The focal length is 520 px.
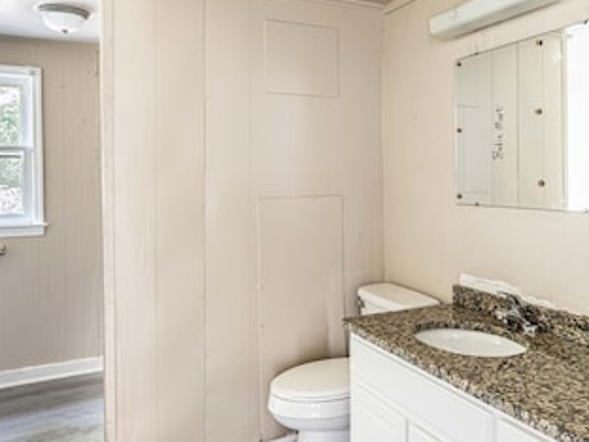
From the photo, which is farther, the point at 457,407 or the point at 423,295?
the point at 423,295

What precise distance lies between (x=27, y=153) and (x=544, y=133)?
3233 millimetres

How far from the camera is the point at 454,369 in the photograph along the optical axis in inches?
59.0

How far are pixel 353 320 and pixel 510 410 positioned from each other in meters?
0.84

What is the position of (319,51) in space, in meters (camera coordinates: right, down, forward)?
(0.14, -0.87, 2.60)

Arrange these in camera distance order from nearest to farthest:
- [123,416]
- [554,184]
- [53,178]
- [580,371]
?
1. [580,371]
2. [554,184]
3. [123,416]
4. [53,178]

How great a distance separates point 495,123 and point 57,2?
2.33 metres

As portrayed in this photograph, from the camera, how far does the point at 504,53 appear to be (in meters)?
1.95

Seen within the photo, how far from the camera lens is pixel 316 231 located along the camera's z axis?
2676 millimetres

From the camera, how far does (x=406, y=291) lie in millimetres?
2558

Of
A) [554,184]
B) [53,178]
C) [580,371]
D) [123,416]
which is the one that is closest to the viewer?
[580,371]

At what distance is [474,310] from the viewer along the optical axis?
2.16 metres

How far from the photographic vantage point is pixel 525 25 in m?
1.84

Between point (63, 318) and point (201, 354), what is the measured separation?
1778 mm

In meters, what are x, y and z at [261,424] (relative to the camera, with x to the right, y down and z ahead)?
(-0.14, 0.98, 2.65)

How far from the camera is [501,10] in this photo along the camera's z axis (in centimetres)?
182

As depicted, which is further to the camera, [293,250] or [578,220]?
[293,250]

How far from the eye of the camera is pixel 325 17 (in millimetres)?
2602

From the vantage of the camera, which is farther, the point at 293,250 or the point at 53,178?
the point at 53,178

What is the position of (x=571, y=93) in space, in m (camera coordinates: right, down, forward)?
(0.97, -0.45, 1.71)

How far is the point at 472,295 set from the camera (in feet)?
7.13

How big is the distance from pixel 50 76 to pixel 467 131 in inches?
113

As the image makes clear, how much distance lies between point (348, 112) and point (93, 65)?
2042 mm
